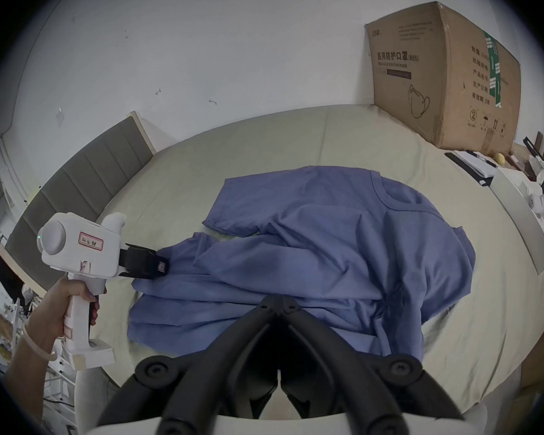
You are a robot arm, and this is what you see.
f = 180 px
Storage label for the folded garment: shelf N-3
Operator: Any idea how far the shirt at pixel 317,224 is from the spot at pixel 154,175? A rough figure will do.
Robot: About 76 centimeters
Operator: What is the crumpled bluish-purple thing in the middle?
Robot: A shirt
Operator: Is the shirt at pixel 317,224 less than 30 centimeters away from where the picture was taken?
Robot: Yes
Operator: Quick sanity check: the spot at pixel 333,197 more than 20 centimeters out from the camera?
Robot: Yes
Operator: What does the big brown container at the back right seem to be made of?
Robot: Cardboard
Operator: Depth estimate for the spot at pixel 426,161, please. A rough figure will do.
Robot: About 32 centimeters
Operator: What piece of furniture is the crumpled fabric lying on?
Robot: Bed
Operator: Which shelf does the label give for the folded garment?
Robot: The label says the folded garment goes on shelf N-3.
